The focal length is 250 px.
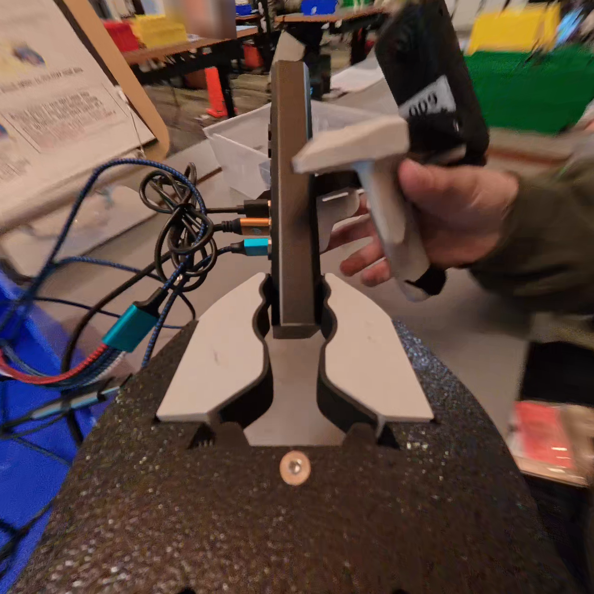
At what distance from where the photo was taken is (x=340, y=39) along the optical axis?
413.4cm

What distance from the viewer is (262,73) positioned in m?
4.350

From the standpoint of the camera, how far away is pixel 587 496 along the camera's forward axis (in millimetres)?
201

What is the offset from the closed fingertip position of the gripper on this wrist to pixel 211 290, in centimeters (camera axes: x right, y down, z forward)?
(-11.3, 0.1, 18.9)

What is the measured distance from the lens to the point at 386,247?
0.138 meters

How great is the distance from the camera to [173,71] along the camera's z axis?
1503 mm

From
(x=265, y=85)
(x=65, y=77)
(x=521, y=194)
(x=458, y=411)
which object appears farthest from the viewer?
(x=265, y=85)

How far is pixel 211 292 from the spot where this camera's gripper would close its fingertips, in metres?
0.218

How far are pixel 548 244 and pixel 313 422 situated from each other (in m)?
0.230

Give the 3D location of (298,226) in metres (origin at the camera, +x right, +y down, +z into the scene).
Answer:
(0.001, -0.034, 0.122)

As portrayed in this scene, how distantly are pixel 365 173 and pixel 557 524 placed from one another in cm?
30.5

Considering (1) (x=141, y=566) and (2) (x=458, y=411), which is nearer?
(1) (x=141, y=566)

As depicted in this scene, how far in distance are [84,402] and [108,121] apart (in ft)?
1.282

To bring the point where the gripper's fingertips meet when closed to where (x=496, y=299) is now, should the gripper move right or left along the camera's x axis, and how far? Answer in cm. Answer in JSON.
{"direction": "right", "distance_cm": 23.0}

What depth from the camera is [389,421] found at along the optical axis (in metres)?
0.062

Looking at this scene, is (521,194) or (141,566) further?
(521,194)

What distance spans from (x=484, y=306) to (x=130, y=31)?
202.3 centimetres

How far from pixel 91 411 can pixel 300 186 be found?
0.184 metres

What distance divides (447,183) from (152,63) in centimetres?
205.6

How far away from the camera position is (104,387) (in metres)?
0.158

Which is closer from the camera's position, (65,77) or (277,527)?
(277,527)

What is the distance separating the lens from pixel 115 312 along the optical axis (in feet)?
1.053

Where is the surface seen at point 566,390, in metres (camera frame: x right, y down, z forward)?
(0.276, 0.096, 0.255)

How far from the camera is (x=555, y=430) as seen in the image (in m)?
0.237

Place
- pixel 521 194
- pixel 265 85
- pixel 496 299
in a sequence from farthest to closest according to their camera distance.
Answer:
pixel 265 85 > pixel 496 299 > pixel 521 194

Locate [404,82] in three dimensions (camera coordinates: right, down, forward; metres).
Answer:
(0.079, -0.158, 0.183)

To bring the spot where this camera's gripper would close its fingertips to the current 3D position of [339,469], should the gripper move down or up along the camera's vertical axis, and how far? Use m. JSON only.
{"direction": "down", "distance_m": 0.044}
